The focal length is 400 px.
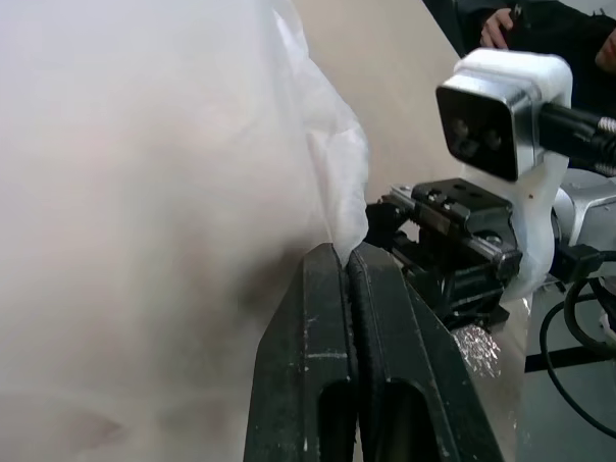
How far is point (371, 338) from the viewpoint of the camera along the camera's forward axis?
0.204 feet

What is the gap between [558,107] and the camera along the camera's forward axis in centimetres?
14.0

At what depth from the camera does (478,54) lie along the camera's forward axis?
0.538ft

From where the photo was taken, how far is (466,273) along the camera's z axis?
0.157m

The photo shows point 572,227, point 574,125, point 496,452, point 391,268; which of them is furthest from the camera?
point 572,227

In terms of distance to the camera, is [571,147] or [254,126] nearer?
[254,126]

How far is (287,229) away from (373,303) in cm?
3.2

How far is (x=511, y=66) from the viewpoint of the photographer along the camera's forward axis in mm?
149

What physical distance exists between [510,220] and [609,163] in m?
0.054

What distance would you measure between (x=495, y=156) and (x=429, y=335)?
0.119m

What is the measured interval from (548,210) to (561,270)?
42 mm

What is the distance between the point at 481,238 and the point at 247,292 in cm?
11.1

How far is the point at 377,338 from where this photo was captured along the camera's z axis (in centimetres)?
6.2

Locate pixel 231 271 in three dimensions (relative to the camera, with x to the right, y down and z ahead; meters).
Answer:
(-0.017, 0.009, 0.089)

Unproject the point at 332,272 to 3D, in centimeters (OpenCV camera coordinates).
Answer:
(0.5, 0.8, 7.5)

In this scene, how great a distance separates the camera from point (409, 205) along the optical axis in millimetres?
185

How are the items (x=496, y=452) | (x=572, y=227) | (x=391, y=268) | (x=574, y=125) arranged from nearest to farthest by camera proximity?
(x=496, y=452)
(x=391, y=268)
(x=574, y=125)
(x=572, y=227)

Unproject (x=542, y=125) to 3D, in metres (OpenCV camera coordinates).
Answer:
(0.085, -0.038, 0.145)

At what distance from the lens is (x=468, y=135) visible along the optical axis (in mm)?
165

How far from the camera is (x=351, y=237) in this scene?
8.9cm

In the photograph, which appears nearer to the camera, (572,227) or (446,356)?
(446,356)

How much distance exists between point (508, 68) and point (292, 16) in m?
0.084

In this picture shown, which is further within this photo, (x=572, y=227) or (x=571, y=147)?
(x=572, y=227)
